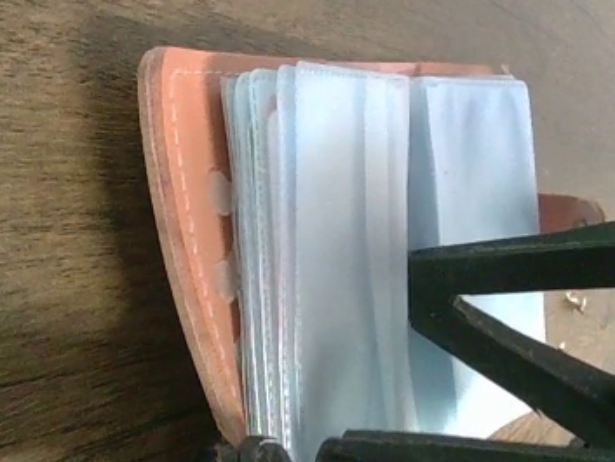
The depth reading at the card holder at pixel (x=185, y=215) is 9 centimeters.
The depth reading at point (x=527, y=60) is 26 centimeters.
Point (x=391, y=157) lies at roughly 13 centimeters from the camera.
